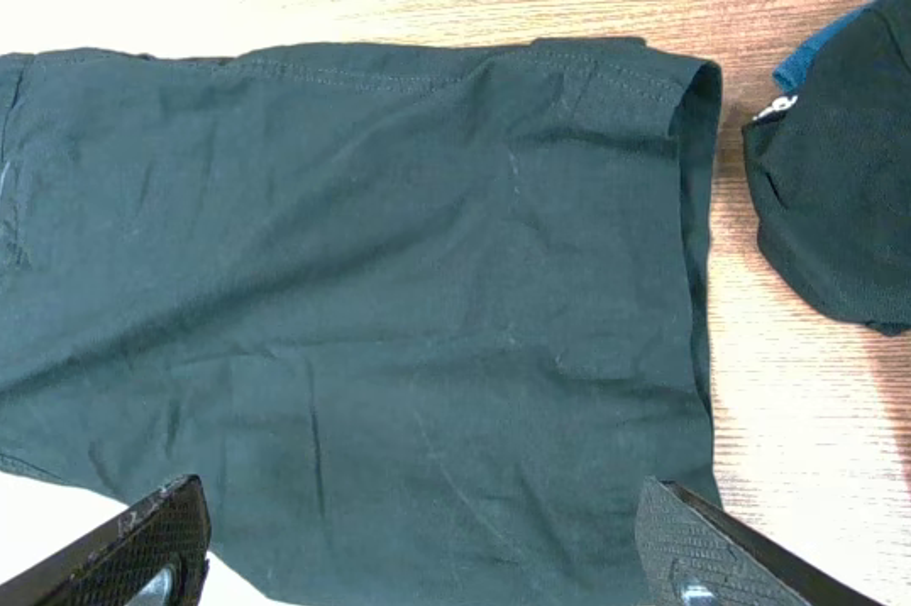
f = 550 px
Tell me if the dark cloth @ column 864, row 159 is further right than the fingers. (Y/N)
Y

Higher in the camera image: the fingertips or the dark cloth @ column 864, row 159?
The dark cloth @ column 864, row 159

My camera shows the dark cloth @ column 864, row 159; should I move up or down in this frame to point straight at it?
Up

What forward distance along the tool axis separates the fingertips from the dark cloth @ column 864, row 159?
17.7 cm

